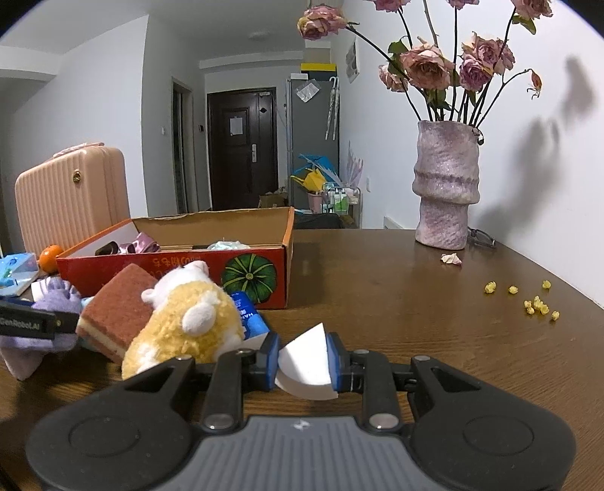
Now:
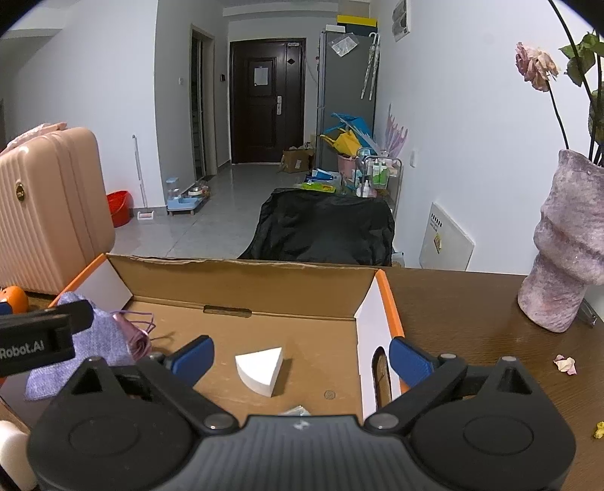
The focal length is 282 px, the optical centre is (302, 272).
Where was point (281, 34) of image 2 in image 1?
[252, 84]
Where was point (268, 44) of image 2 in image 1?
[241, 94]
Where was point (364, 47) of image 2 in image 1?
[325, 91]
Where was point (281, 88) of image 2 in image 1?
[255, 136]
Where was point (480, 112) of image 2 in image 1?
[409, 130]
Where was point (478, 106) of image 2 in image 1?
[407, 126]
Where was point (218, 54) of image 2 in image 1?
[196, 106]
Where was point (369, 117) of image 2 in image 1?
[333, 157]
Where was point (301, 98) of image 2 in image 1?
[274, 145]
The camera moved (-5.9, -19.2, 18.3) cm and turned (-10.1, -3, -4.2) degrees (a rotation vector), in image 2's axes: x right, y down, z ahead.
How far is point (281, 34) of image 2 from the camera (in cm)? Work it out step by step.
Same point in image 1: (252, 84)
Lens distortion: too large to triangulate
Estimated depth ≈ 309.9 cm
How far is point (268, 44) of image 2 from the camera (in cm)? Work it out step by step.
Same point in image 1: (241, 94)
Lens distortion: too large to triangulate
Estimated depth ≈ 320.6 cm
